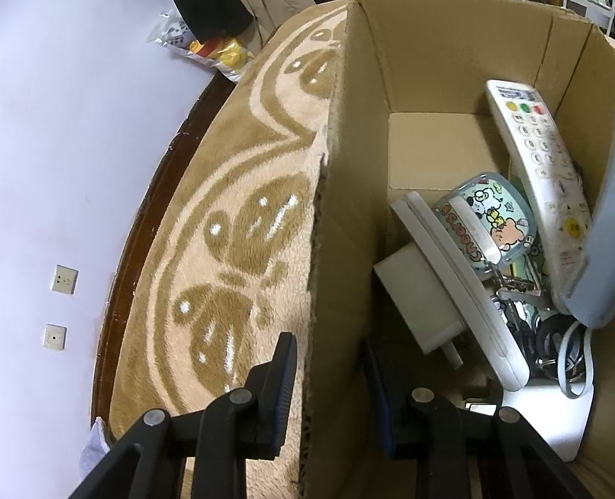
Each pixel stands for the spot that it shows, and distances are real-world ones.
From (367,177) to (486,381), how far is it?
5.09 inches

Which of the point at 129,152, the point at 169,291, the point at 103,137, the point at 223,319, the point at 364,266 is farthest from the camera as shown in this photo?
the point at 129,152

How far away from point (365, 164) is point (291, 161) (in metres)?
0.133

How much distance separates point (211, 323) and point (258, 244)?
78 millimetres

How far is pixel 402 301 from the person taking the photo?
4.87 inches

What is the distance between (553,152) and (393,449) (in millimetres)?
162

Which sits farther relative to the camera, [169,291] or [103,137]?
[103,137]

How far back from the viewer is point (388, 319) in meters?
0.159

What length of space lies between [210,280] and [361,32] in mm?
217

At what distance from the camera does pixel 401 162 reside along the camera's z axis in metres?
0.185

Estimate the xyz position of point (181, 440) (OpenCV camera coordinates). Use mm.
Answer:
(-36, 51, 61)

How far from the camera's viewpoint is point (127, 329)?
0.935ft

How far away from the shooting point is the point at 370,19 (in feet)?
0.389

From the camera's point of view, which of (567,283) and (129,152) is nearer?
(567,283)

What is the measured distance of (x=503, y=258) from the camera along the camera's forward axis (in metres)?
0.119

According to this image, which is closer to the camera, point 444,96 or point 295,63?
point 444,96

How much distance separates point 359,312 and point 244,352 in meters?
0.128

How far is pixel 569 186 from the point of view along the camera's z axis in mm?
102

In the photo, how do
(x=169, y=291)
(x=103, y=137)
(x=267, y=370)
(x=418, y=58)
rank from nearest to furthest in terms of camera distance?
1. (x=267, y=370)
2. (x=418, y=58)
3. (x=169, y=291)
4. (x=103, y=137)

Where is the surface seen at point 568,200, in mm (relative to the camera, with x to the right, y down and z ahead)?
(131, -28, 101)

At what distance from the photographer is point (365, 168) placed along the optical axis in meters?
0.121

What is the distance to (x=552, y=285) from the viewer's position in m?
0.106

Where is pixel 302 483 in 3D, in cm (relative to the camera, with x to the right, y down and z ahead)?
(-0.3, 6.7, 6.3)
